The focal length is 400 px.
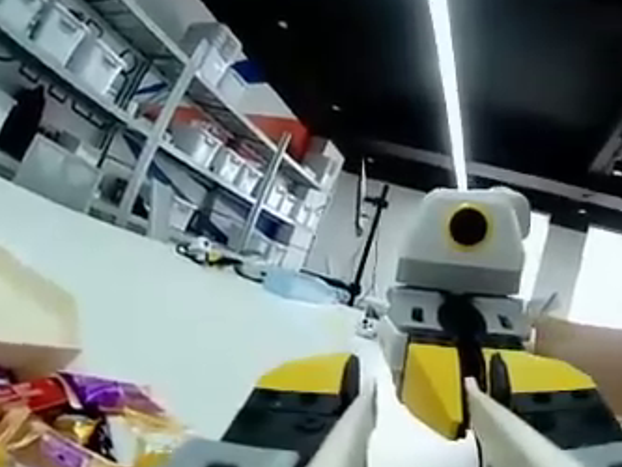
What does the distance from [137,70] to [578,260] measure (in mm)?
5699

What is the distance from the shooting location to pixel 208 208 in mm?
3741

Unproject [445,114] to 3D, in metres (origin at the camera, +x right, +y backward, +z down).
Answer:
(1.311, -3.614, -1.177)

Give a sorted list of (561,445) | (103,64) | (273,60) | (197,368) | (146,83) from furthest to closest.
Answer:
(273,60)
(146,83)
(103,64)
(197,368)
(561,445)

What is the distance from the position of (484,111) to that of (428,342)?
362.7 centimetres

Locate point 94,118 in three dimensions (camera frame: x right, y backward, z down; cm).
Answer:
(-165.4, -251.2, -74.4)

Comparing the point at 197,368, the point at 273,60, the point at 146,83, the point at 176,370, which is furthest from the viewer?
the point at 273,60

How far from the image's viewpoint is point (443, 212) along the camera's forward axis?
220mm

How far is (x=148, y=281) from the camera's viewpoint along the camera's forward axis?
70.6 cm

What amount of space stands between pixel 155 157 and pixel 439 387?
3.275m

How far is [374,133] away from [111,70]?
11.267 ft

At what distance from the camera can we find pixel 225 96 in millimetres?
2981

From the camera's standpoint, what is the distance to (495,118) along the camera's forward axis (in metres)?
3.290

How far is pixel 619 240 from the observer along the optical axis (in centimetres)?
436.5

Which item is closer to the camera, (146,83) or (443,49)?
(443,49)

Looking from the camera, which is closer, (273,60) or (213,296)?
(213,296)

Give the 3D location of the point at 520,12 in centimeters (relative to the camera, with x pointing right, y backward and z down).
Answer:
(123.7, -190.3, -137.5)

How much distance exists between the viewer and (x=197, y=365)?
0.407 meters

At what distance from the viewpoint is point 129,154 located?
2.811 metres

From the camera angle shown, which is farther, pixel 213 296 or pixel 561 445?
pixel 213 296

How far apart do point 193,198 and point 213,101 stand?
3.134 ft

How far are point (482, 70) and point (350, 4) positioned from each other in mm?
1167

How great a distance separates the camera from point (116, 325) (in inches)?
15.94
